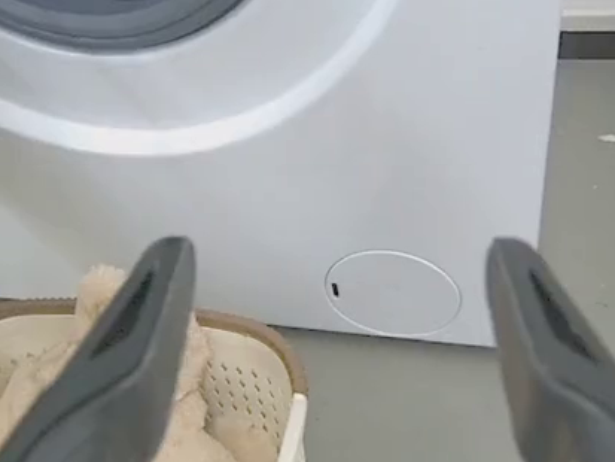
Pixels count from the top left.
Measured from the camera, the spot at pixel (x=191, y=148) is 0.544 m away.
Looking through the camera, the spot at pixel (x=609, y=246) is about 0.734 m away.
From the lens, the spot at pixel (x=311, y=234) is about 0.579 m away.
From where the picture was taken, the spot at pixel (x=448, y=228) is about 0.539 m away.
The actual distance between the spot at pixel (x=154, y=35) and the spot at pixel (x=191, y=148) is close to 0.087 m.
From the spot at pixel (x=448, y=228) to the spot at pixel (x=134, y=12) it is 0.269 m.
